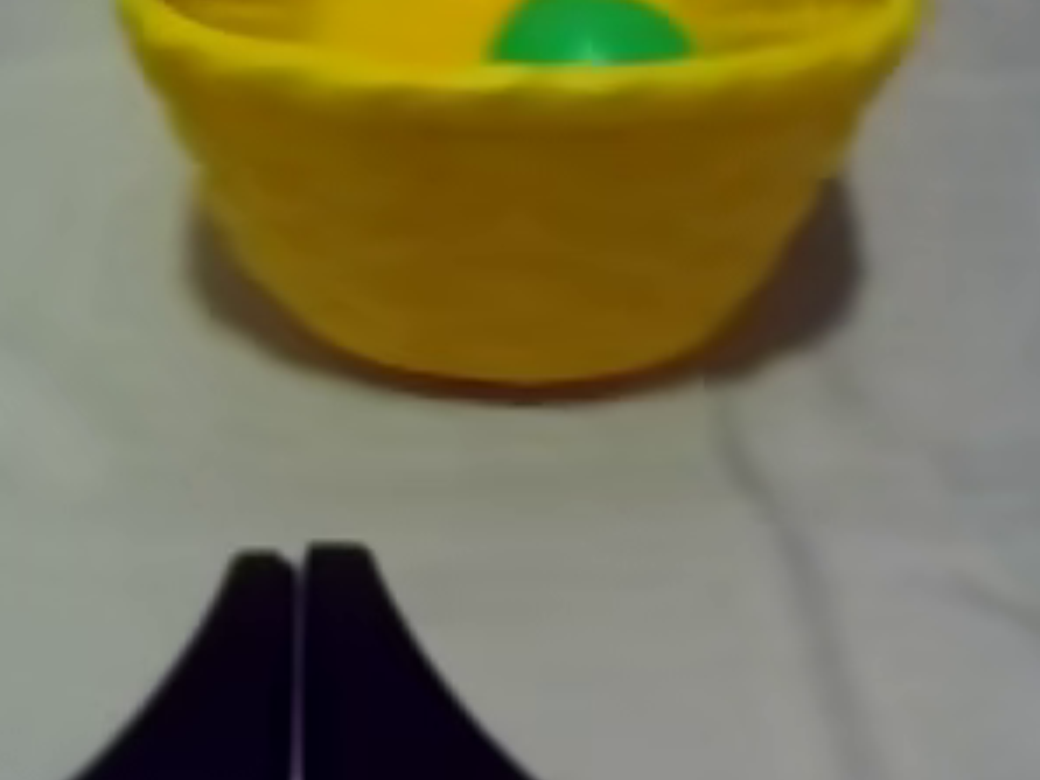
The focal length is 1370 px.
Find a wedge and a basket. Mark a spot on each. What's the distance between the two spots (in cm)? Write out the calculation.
Wedge: pixel (586, 26), depth ≈ 36.6 cm
Basket: pixel (541, 222), depth ≈ 28.4 cm
Gap in the image plane ≈ 6.3 cm
Depth gap = 36.6 − 28.4 = 8.2 cm
Total distance = √(gap in the image plane² + depth gap²) = √(6.3² + 8.2²) = 10.3 cm
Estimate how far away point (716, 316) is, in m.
0.33
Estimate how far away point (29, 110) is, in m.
0.42
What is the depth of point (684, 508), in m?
0.31
